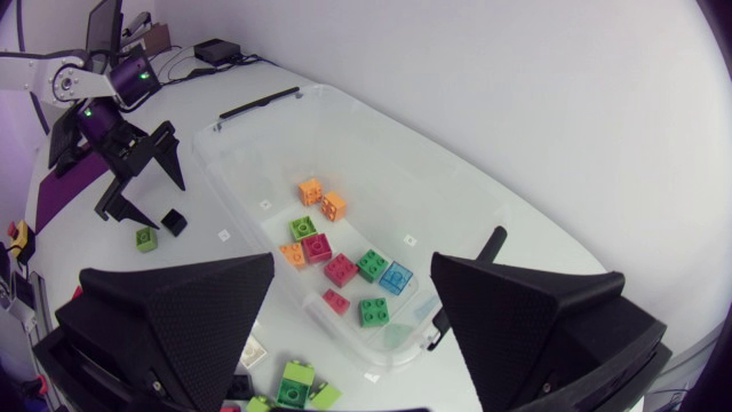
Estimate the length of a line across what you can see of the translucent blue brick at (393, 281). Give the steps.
True size ≈ 3.6 cm
Edges: (387, 290), (403, 267)
Size in the image = sqrt((403 - 387)^2 + (290 - 267)^2) = 28 px
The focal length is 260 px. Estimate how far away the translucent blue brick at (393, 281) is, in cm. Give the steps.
Distance = focal length * true size / size in the image = 260 * 3.6 / 28 = 33.4 cm
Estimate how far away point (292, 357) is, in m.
0.26
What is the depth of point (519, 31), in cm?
32.7
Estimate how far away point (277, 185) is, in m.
0.36
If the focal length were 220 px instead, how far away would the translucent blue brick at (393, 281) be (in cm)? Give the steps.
Distance = focal length * true size / size in the image = 220 * 3.6 / 28 = 28.3 cm
